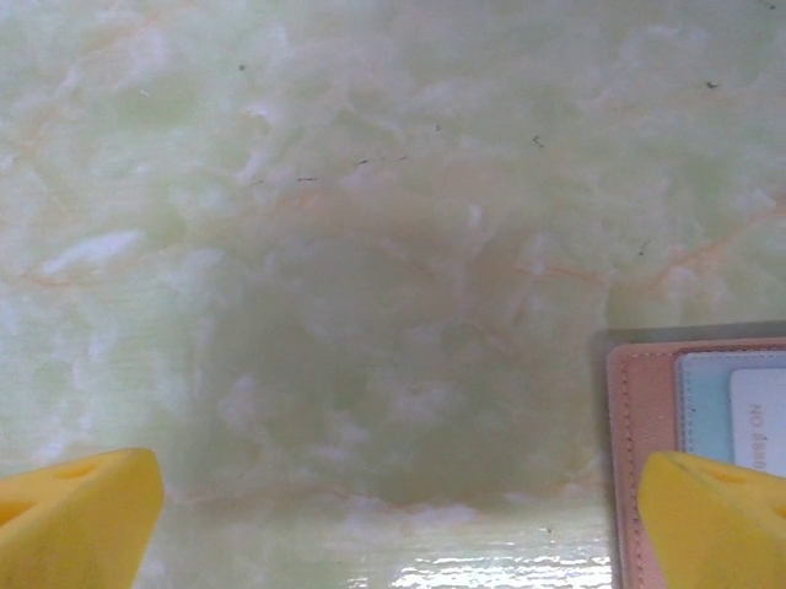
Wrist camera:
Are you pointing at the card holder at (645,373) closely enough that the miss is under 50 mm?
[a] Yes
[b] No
b
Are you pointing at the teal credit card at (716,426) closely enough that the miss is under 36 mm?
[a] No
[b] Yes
a
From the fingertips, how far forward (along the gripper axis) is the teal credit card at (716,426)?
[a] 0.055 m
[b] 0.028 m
b
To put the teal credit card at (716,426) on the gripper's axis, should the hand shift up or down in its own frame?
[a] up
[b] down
b
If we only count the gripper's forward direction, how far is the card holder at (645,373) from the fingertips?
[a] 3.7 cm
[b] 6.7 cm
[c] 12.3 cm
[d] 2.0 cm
a
